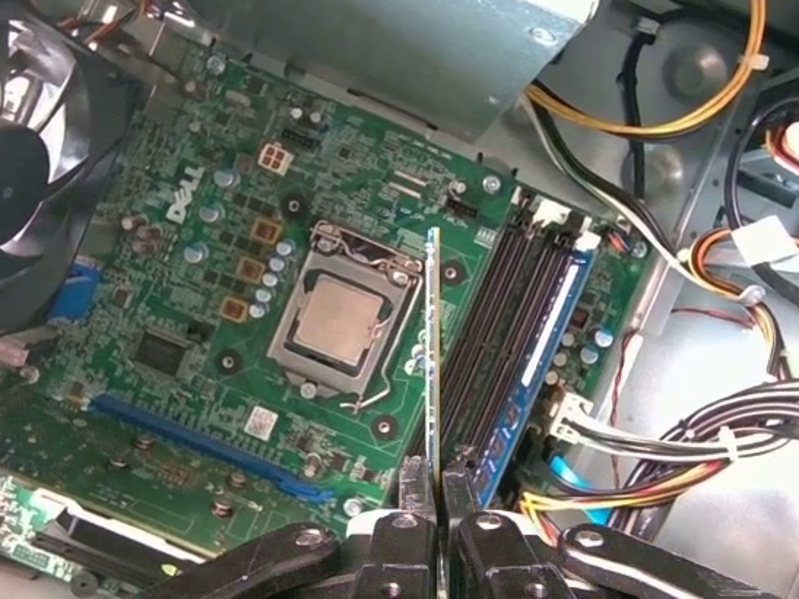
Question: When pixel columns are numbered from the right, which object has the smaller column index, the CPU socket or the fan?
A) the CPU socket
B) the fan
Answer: A)

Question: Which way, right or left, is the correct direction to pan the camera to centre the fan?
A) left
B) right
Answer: A)

